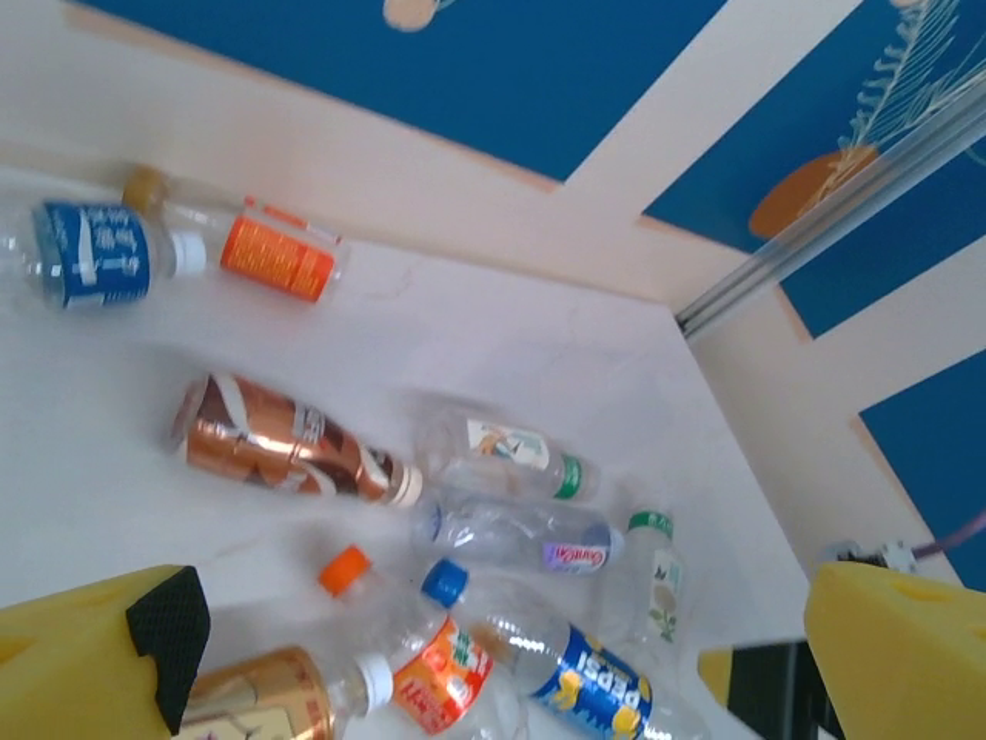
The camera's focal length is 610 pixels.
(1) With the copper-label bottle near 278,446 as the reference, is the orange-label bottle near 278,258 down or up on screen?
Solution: up
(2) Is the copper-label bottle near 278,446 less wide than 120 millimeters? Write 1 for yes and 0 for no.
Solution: 1
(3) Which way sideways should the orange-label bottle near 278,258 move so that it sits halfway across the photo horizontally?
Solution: right
